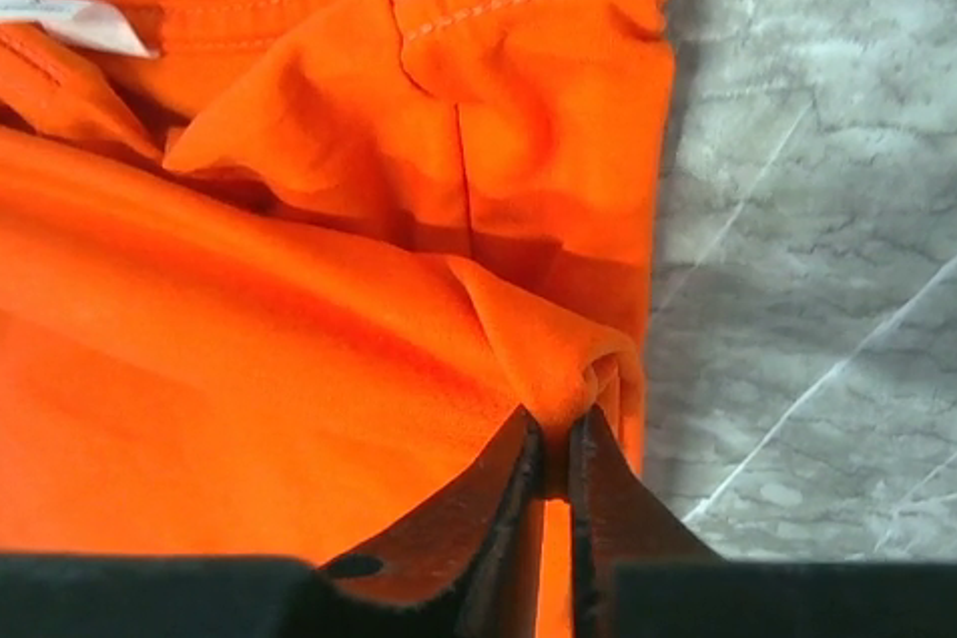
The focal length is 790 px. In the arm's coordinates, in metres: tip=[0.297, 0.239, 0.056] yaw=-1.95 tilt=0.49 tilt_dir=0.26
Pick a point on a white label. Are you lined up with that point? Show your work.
White label: at (87, 23)
Spot straight below the gripper: (624, 320)
Gap right in the picture ~ -0.118 m
Gap up in the picture ~ 0.065 m
Picture right, in the arm's axes = (cos(yaw), sin(yaw)) = (cos(-1.95), sin(-1.95)) = (-0.370, -0.929)
Picture up, in the arm's axes = (-sin(yaw), cos(yaw)) = (0.929, -0.370)
Move = gap right * picture right + gap up * picture up = -0.118 * (-0.370, -0.929) + 0.065 * (0.929, -0.370) = (0.104, 0.086) m
Goal = tip + move = (0.297, 0.239) + (0.104, 0.086) = (0.401, 0.325) m
Distance to move = sqrt(0.104**2 + 0.086**2) = 0.135 m
Lined up (within 0.02 m)? 0.135 >= 0.02, so no
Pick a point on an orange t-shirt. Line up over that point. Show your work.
Orange t-shirt: at (257, 269)
Spot straight below the gripper: (624, 320)
Gap right in the picture ~ -0.071 m
Gap up in the picture ~ 0.019 m
Picture right, in the arm's axes = (cos(yaw), sin(yaw)) = (cos(-1.95), sin(-1.95)) = (-0.370, -0.929)
Picture up, in the arm's axes = (-sin(yaw), cos(yaw)) = (0.929, -0.370)
Move = gap right * picture right + gap up * picture up = -0.071 * (-0.370, -0.929) + 0.019 * (0.929, -0.370) = (0.044, 0.059) m
Goal = tip + move = (0.297, 0.239) + (0.044, 0.059) = (0.341, 0.298) m
Distance to move = sqrt(0.044**2 + 0.059**2) = 0.074 m
Lined up already (within 0.02 m)? 0.074 >= 0.02, so no
